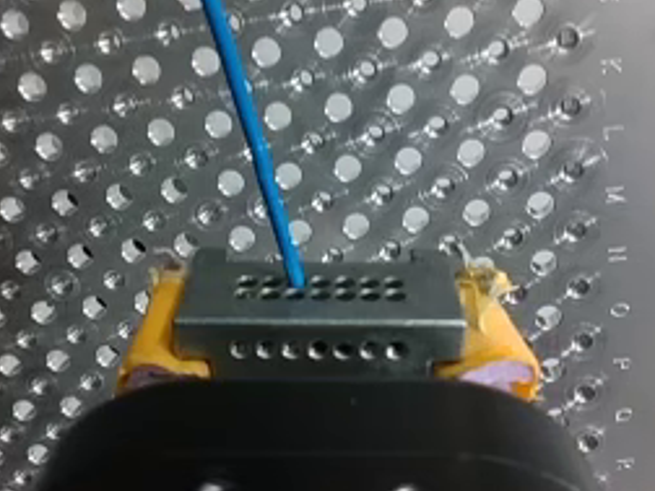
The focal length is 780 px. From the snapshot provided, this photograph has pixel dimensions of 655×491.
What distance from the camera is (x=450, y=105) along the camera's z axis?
0.809ft

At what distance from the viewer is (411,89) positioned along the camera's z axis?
0.247 metres

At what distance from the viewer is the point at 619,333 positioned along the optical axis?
26.6 centimetres

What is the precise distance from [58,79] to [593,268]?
0.188m

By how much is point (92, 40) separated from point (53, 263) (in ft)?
0.270

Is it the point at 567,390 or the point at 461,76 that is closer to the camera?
the point at 461,76

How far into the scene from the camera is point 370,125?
0.253 metres

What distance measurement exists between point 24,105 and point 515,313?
0.595 ft

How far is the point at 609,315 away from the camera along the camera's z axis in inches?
10.41

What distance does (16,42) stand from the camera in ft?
0.840

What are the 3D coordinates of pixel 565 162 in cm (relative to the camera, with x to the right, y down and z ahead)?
(7.5, -2.6, 24.9)

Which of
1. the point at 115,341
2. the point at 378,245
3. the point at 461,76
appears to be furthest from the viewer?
the point at 115,341

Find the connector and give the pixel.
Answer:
(315,307)

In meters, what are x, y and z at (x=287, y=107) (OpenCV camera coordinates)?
(-0.013, -0.045, 0.253)

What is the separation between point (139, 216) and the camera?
27.2 centimetres

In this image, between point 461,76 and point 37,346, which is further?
point 37,346

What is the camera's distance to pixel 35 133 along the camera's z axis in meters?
0.266

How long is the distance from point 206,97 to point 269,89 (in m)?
0.021
